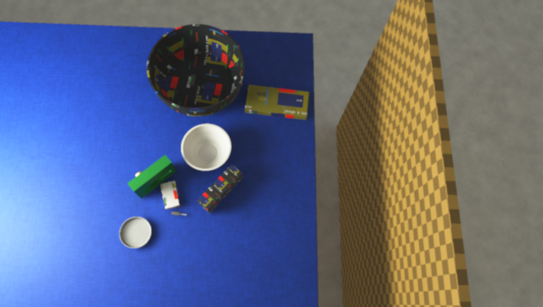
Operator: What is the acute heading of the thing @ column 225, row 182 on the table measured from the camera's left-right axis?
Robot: 49 deg.
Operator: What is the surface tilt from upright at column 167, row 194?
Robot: 90 deg.
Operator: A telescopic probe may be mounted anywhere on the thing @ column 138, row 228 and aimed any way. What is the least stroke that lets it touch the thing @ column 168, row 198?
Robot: 5.3 cm.
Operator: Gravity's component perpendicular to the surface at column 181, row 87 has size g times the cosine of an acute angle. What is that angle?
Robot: 0 deg.
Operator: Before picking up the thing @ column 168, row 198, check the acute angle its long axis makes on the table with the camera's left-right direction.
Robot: 75 deg.
